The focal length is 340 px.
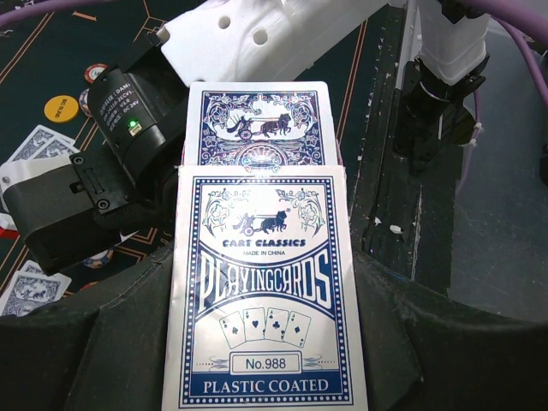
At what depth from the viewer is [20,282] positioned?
40.6 centimetres

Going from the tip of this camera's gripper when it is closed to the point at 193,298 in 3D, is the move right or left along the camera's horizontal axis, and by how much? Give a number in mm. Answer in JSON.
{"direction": "left", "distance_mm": 23}

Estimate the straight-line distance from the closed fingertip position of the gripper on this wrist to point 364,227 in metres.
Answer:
0.368

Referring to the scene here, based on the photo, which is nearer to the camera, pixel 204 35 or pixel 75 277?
pixel 204 35

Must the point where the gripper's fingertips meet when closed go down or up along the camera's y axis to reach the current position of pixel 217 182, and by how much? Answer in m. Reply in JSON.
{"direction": "up", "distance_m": 0.028}

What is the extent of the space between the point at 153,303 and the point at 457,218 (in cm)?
51.8

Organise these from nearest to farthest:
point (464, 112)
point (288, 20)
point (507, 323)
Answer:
point (507, 323), point (288, 20), point (464, 112)

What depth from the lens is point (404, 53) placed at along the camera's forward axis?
2.053 feet

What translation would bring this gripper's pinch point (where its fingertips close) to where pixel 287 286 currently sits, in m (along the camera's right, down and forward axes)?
(0.009, 0.009, -0.035)

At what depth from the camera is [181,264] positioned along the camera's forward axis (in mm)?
117

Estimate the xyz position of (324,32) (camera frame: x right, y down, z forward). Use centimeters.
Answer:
(3.3, -10.4, 19.6)

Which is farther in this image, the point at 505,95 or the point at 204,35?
the point at 505,95

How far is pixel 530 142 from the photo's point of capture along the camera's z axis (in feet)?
1.892

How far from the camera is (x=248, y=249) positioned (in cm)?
11.9

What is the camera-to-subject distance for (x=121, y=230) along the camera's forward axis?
0.240 meters

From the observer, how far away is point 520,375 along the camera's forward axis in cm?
4.7

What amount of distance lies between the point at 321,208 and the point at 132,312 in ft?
0.239

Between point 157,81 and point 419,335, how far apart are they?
18.8 cm

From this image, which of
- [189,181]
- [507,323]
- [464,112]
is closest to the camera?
[507,323]

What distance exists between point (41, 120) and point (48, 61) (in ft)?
0.376

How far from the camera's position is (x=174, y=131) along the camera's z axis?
7.10 inches

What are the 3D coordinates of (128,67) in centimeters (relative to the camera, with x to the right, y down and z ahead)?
(-8.0, -8.1, 19.2)

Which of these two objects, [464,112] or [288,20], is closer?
[288,20]

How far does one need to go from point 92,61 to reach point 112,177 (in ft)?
1.393

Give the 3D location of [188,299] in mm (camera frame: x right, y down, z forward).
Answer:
(-26, 30, 112)

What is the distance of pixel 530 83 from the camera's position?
0.628 meters

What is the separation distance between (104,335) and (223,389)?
0.045 metres
